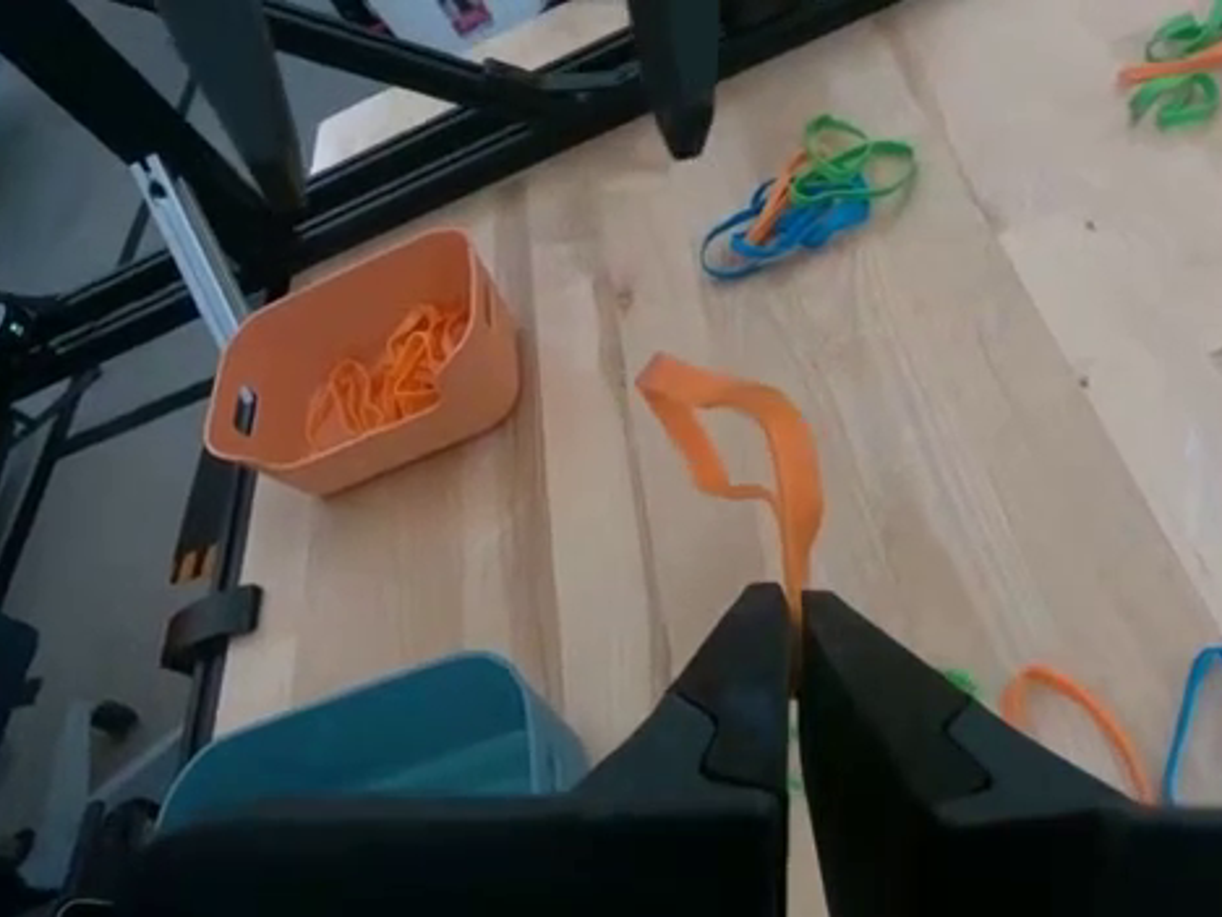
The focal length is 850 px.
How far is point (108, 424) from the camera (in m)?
2.15
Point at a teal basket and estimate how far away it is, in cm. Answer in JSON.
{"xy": [447, 730], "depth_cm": 32.7}
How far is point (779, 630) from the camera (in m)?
0.09
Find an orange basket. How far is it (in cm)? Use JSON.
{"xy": [332, 322], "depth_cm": 46.9}
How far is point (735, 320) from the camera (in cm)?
41.7
